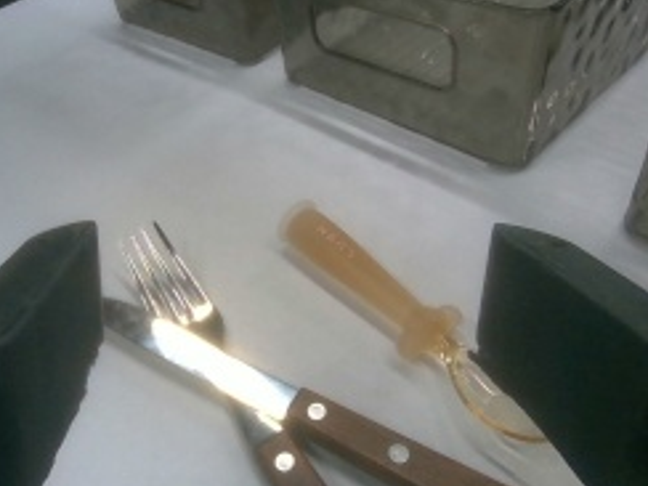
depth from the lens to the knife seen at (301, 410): 18.8 cm.
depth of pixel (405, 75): 27.5 cm.
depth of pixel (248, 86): 34.7 cm.
